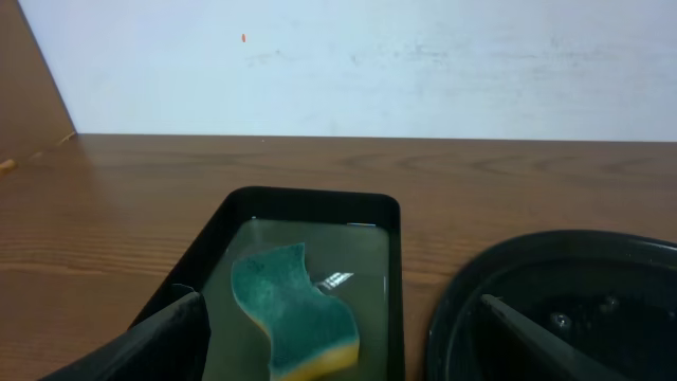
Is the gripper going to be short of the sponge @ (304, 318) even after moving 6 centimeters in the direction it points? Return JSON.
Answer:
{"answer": true}
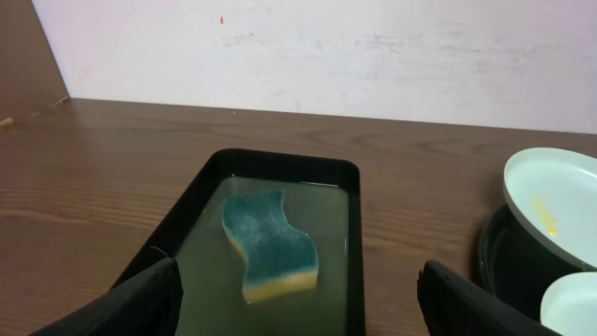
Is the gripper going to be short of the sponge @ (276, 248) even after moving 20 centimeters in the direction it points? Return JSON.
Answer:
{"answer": false}
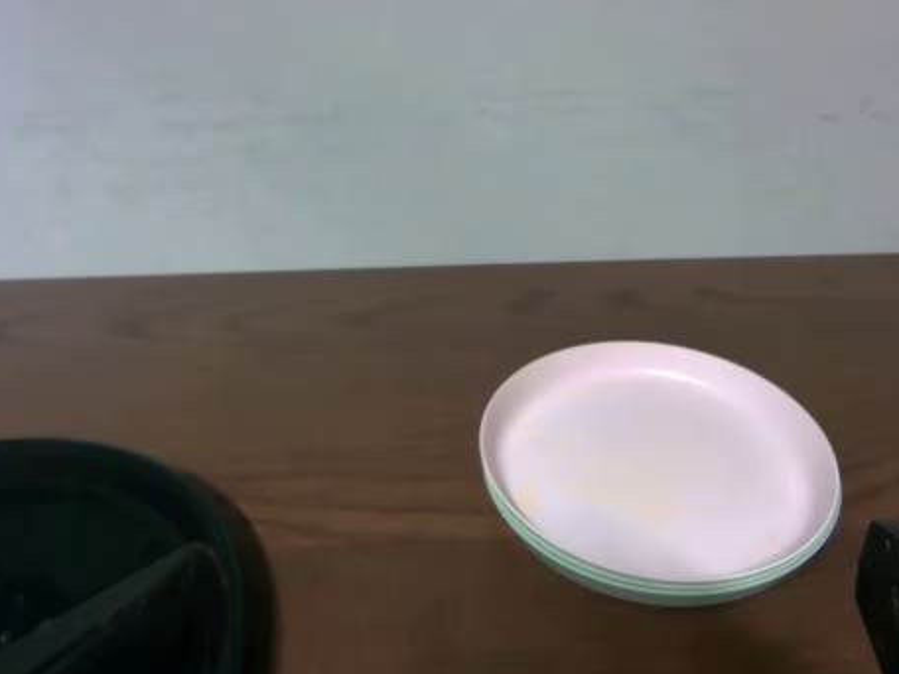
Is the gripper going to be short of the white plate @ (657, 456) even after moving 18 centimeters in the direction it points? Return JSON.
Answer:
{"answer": true}
